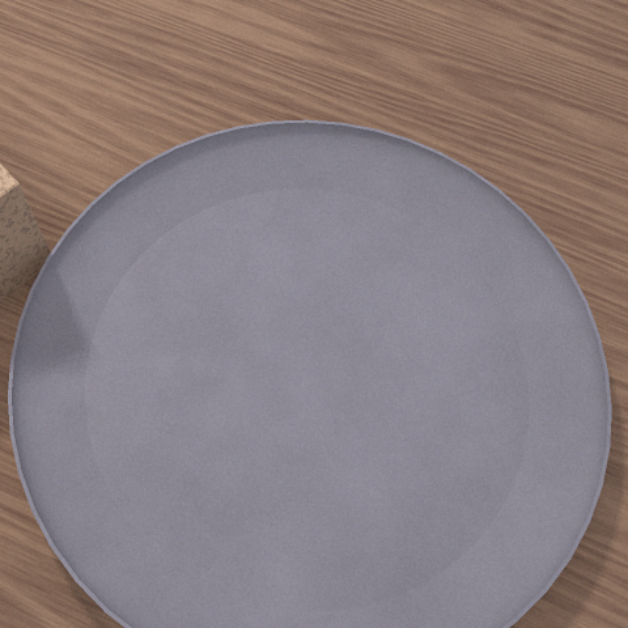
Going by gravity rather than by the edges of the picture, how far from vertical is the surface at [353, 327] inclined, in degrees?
About 90°
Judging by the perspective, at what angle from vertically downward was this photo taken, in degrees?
About 24°
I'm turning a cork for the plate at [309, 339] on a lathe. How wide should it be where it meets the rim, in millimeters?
About 265 millimetres
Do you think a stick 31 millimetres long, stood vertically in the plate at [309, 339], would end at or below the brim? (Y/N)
N
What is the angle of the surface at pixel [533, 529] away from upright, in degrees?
About 67°
